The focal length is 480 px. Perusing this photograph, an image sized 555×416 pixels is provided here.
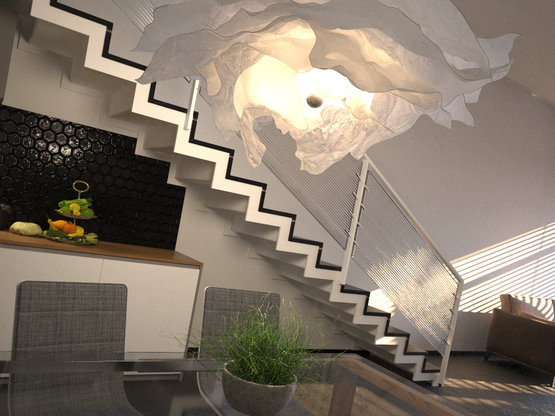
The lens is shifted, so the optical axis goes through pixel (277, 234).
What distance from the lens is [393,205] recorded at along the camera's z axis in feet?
13.0

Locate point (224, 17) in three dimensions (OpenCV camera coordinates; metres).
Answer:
(-0.15, -0.63, 1.39)

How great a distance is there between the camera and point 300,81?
1.50m

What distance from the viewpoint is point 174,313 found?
134 inches

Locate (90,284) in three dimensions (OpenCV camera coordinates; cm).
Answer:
(-74, 20, 190)

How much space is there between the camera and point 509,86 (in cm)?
609

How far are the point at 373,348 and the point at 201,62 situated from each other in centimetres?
410

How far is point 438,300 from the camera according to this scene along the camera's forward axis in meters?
4.41

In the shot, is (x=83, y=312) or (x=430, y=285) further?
(x=430, y=285)

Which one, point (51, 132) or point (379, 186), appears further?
point (379, 186)

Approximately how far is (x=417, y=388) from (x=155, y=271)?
196 cm

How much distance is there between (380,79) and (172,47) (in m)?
0.60

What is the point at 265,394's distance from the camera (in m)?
1.39

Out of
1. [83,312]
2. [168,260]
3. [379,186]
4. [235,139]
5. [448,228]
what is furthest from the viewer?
[448,228]

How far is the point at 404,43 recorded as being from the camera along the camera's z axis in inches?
42.1

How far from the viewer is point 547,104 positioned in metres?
6.58

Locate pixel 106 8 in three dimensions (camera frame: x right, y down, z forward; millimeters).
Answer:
(-1243, -1640, 3489)

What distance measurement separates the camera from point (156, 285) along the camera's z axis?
332 centimetres

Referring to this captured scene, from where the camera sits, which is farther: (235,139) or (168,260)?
(235,139)

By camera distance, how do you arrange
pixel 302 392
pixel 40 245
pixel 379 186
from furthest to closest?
pixel 379 186 → pixel 40 245 → pixel 302 392

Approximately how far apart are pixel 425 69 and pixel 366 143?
326mm

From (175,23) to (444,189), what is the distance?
4920mm

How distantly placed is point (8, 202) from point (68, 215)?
0.51 m
